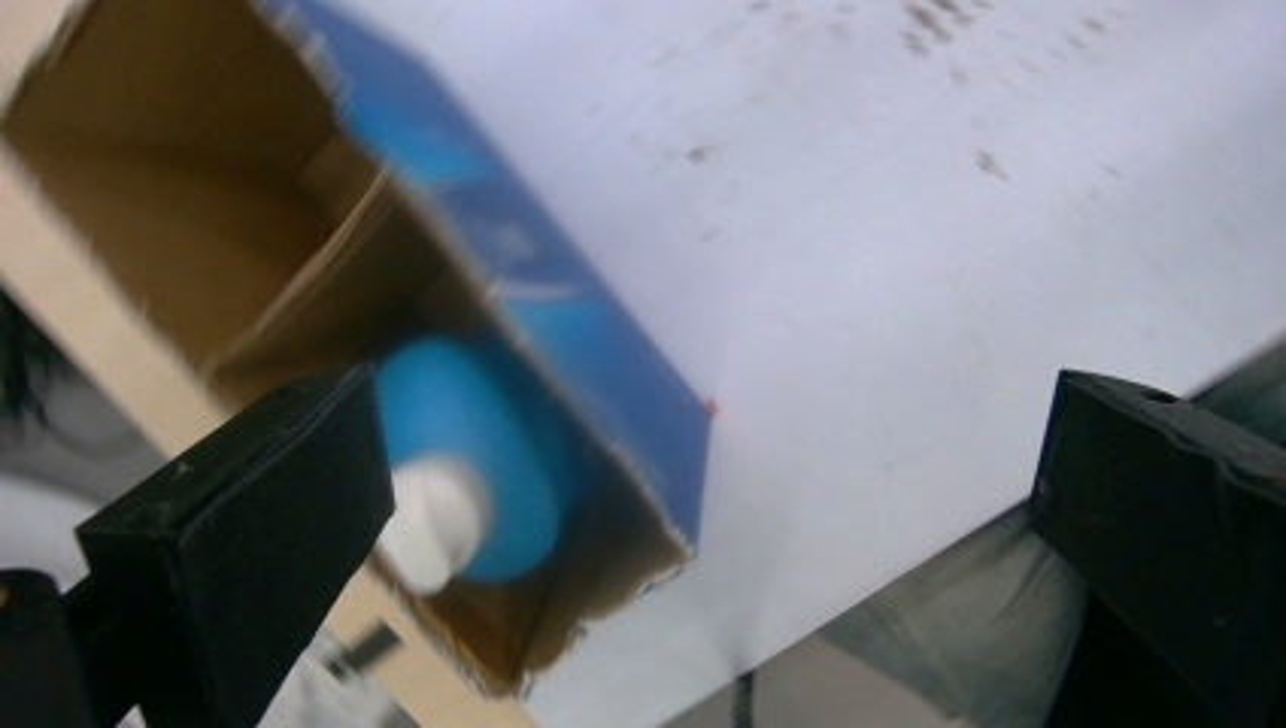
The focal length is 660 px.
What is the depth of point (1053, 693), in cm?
47.1
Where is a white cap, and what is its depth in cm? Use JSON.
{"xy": [441, 523], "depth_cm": 17.7}
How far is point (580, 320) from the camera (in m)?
0.264
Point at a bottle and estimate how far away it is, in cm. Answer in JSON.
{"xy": [489, 462], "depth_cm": 19.7}
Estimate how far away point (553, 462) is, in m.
0.220
